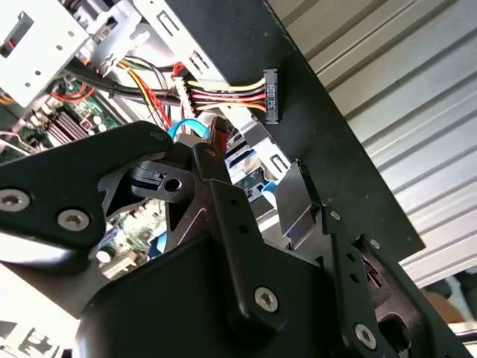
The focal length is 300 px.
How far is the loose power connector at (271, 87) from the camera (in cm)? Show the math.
Physical size ≈ 2.4 cm
Opposite edges: (270, 68), (273, 124)
Apparent size = √((273 - 270)² + (124 - 68)²) = 56 px
Distance = focal length × physical size / apparent size = 300 × 2.4 / 56 = 12.9 cm
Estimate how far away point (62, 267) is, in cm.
6.3
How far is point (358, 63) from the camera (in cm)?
29.9
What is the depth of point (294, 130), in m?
0.153
